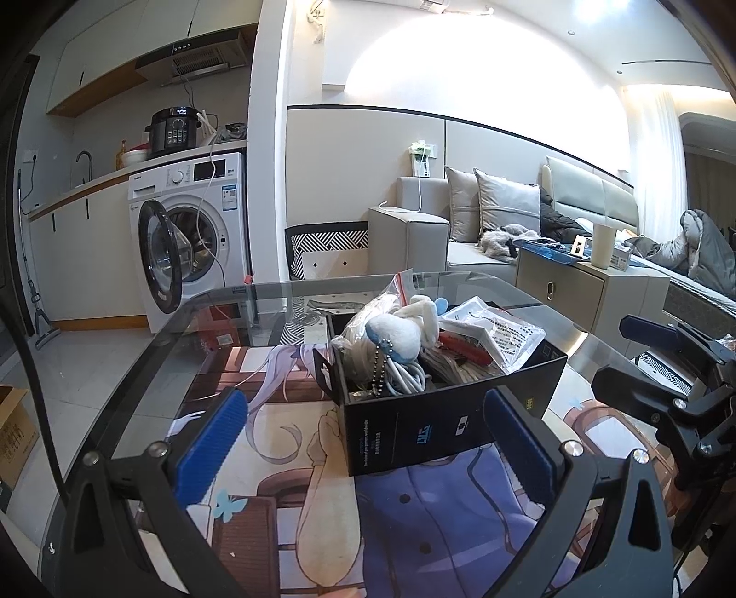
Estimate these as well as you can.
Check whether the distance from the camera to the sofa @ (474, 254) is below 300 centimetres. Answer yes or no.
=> Yes
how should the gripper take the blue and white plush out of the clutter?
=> Pinch its soft body gently and lift straight up slowly, watching that the nearby cables and bead chain don't snag.
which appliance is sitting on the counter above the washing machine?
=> A black electric cooker is on the counter above the washing machine.
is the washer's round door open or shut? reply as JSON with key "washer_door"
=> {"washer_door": "open"}
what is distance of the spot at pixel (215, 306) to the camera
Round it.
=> 46 centimetres
